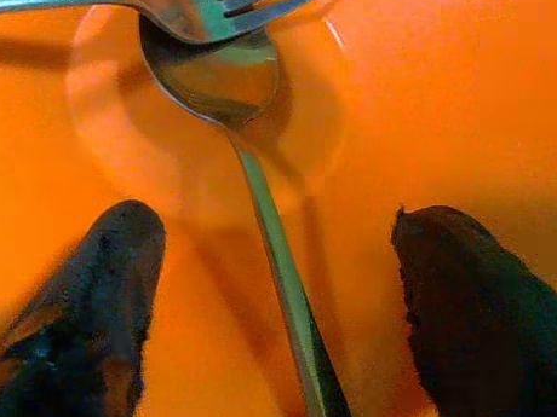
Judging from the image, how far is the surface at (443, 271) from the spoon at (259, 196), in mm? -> 41 millimeters
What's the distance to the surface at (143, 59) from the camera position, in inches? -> 5.1 inches
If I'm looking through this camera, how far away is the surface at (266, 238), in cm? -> 10.1 centimeters
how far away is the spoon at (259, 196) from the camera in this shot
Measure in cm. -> 10.8 centimeters
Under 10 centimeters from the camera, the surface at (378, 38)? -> no
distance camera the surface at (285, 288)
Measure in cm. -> 9.7 centimeters
